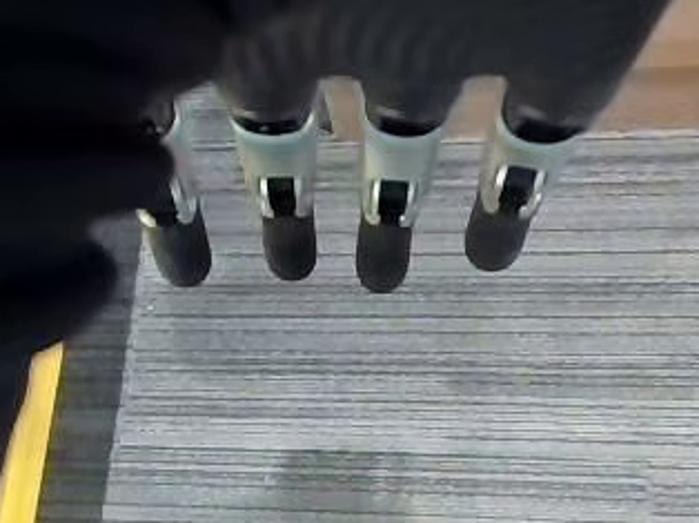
- Estimate the camera's range to pixel (x=450, y=301).
1) 24.3 inches 2) 13.1 inches
- 1)
- Compare the depth of pixel (x=270, y=36) and pixel (x=245, y=506). Which is farther?
1) pixel (x=245, y=506) 2) pixel (x=270, y=36)
- 1)
- what depth is pixel (x=61, y=310) at
1) 1.3 inches 2) 2.5 inches 3) 4.8 inches 4) 0.7 inches
- 2)
- Which one's further back, pixel (x=464, y=7) or pixel (x=308, y=446)?
1) pixel (x=308, y=446) 2) pixel (x=464, y=7)
- 1)
- From pixel (x=308, y=446), how far is pixel (x=464, y=7)?
1) 13.3 inches 2) 21.0 inches 3) 5.3 inches 4) 8.4 inches
- 2)
